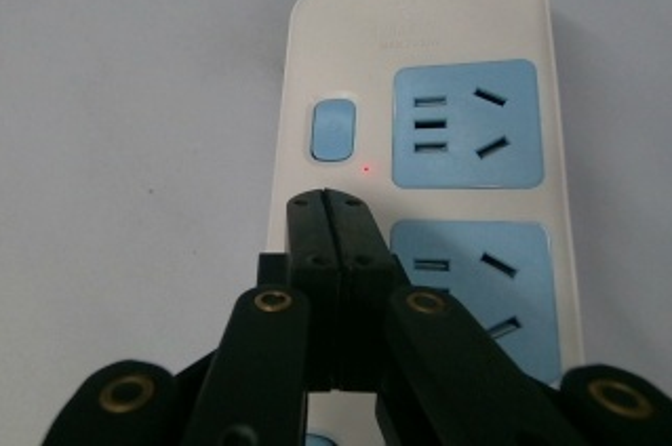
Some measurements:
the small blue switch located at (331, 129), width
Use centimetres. 1.1cm
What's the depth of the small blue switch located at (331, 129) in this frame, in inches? 4.8in
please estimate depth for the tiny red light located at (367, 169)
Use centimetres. 11.6cm
